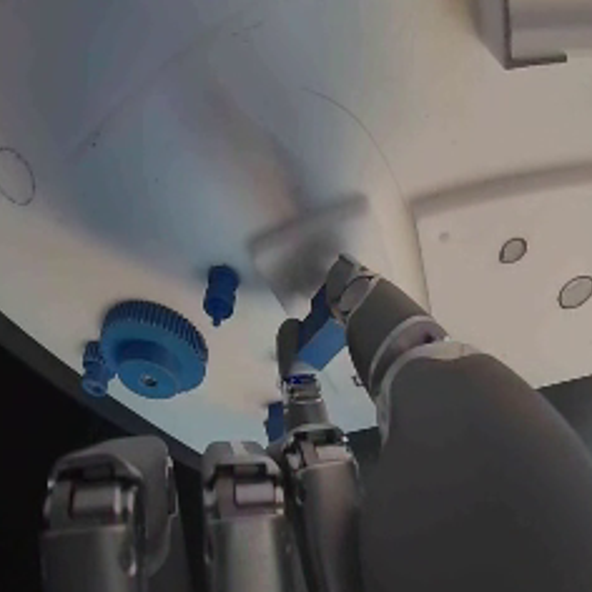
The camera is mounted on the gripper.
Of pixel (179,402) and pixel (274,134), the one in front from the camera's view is pixel (274,134).
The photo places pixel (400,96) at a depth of 4.3 inches.
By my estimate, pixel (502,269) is 5.4 inches from the camera.
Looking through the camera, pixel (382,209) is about 5.4 inches away.
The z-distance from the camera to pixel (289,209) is 5.5 inches.
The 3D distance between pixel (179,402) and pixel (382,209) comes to 7.4 inches.
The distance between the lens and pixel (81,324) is 7.4 inches.
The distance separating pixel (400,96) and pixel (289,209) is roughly 2.2 inches.
